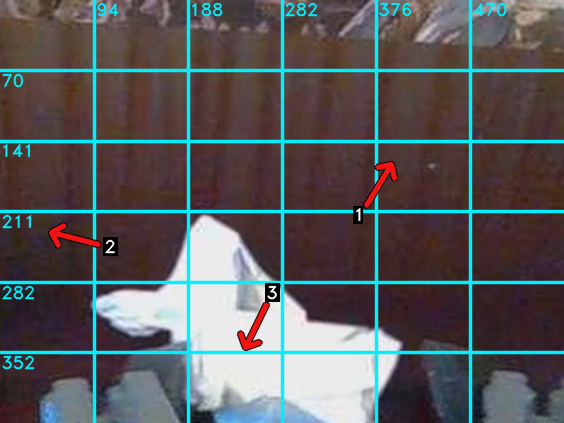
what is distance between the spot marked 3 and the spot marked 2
11 centimeters

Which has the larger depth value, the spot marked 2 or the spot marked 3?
The spot marked 2

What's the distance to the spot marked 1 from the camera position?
37 centimeters

